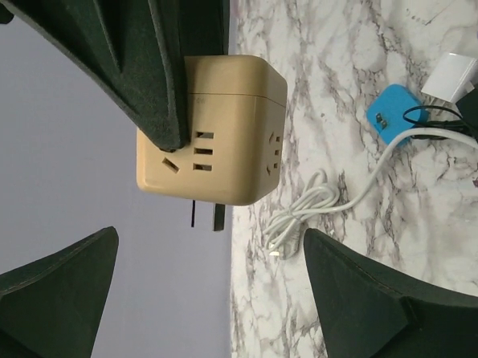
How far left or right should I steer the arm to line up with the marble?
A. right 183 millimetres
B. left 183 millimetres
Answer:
A.
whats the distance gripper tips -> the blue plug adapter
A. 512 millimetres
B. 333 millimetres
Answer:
B.
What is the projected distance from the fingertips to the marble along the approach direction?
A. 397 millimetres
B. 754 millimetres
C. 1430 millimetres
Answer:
A.
